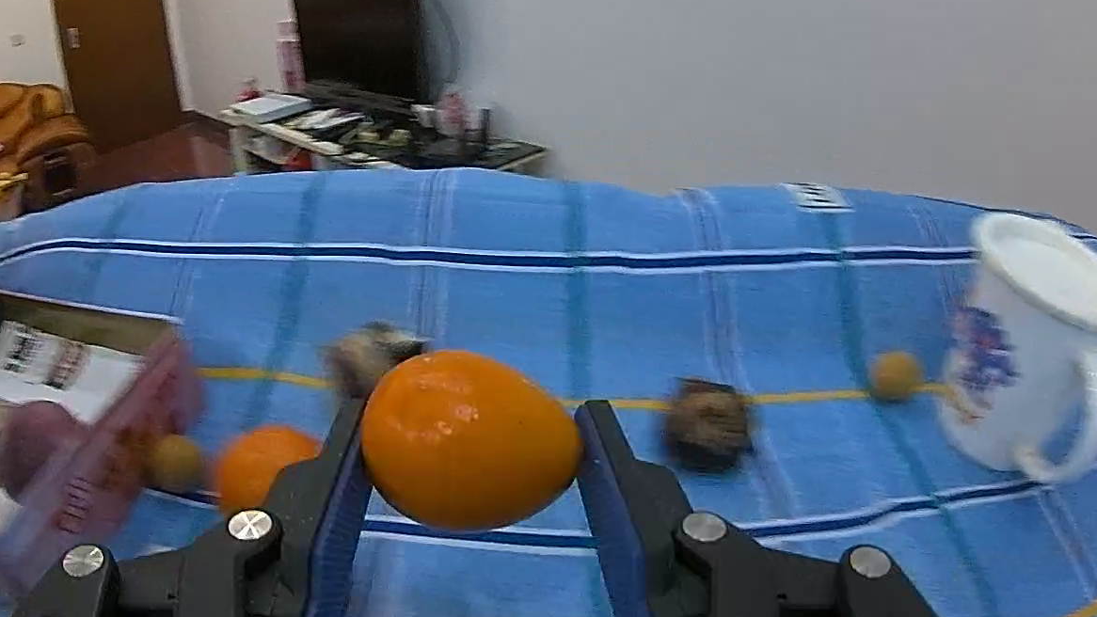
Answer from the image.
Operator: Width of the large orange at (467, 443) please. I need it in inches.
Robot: 1.6 in
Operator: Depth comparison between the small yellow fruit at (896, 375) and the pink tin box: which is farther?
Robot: the small yellow fruit
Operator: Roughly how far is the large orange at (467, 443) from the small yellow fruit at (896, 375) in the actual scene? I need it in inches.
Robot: 9.9 in
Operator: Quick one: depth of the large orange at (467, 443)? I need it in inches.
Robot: 3.8 in
